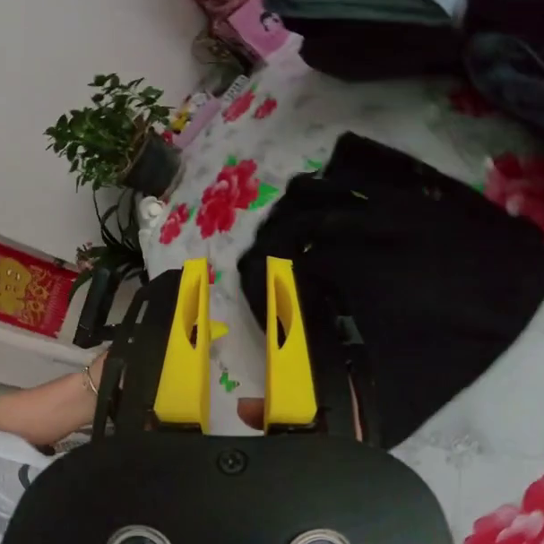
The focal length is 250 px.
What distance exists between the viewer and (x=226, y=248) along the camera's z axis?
459 millimetres

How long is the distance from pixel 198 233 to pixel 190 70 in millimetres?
924

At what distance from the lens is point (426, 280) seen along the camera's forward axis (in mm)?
233

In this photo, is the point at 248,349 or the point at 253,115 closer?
the point at 248,349

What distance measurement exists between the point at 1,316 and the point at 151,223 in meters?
1.67

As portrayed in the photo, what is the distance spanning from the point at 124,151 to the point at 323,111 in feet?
1.87

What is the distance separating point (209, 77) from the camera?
907 mm

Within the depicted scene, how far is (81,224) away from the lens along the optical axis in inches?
42.65

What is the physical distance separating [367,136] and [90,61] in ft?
3.90

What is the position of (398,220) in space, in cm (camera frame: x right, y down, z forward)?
(14.2, -5.6, 26.3)

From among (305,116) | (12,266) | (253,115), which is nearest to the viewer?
(305,116)

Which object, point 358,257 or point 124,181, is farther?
point 124,181

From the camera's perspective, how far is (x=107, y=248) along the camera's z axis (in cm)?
110.6

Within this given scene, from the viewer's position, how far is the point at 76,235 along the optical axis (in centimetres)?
110.7

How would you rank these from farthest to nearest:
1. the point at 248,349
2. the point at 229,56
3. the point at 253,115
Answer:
the point at 229,56 > the point at 253,115 > the point at 248,349

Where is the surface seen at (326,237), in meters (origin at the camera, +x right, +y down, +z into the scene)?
(0.069, -0.042, 0.313)

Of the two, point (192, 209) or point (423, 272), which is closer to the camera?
point (423, 272)

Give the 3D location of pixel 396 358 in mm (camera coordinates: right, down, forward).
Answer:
(124, 83, 228)

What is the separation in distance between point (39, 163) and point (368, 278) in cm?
141.3

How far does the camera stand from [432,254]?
23.5 centimetres

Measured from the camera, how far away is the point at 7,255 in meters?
1.03

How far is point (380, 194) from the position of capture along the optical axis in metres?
0.29

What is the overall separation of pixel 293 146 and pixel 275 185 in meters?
0.09
